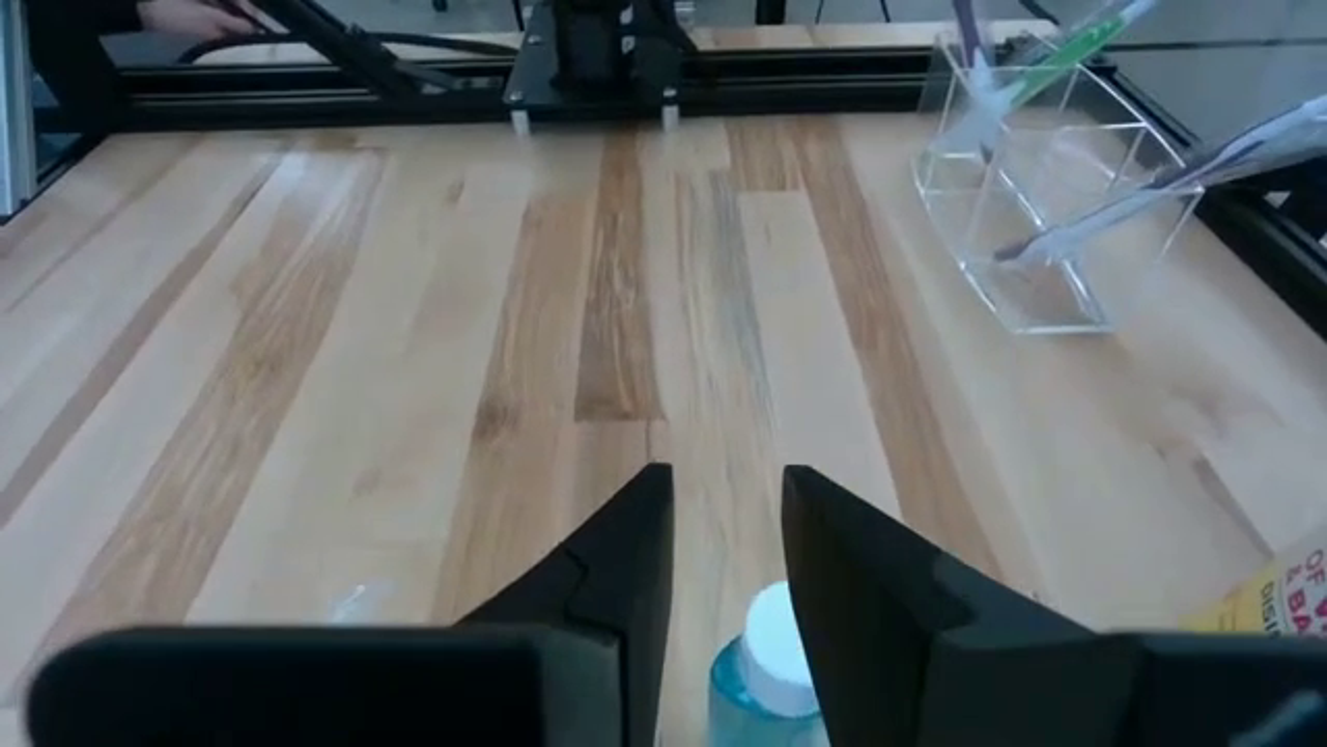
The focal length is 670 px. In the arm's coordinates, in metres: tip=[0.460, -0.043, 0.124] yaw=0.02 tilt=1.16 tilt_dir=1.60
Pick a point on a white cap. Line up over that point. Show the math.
White cap: pixel (772, 660)
Spot straight below the gripper: (715, 670)
Offset right in the picture ≈ 0.011 m
Offset up in the picture ≈ -0.008 m
Picture right, in the arm's axes = (cos(yaw), sin(yaw)) = (cos(0.02), sin(0.02)) = (1.000, 0.020)
Picture up, in the arm's axes = (-sin(yaw), cos(yaw)) = (-0.020, 1.000)
Move = offset right × picture right + offset up × picture up = 0.011 × (1.000, 0.020) + (-0.008) × (-0.020, 1.000) = (0.011, -0.008) m
Target = tip + move = (0.460, -0.043) + (0.011, -0.008) = (0.471, -0.051) m
Distance to move = √(0.011² + (-0.008)²) = 0.014 m
Lined up before the move (within 0.02 m)? 0.014 < 0.02, so yes
